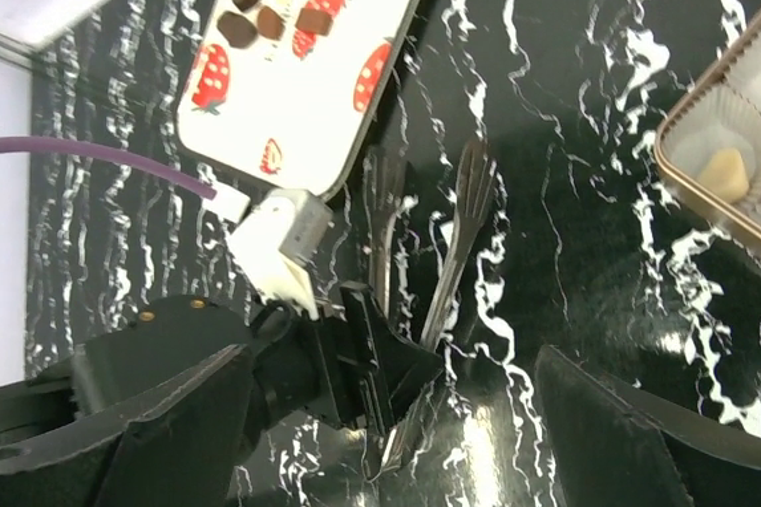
What left-right shift would put the TCP in line with the tray located at [279, 112]? Reply in plain English.
Seen from the wrist camera, the tray located at [279, 112] is offset from the fingertips by 11.8 cm left.

How far is the tray located at [279, 112] beyond where the jaws currently end, along the gripper axis? Reply in plain English.
Along the gripper's pointing direction, the tray located at [279, 112] lies ahead of the fingertips by 39.9 cm.

Would the gripper have to move left or right to meet the brown box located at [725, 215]? Reply in plain English.
Horizontally, the brown box is offset from the gripper to the right.

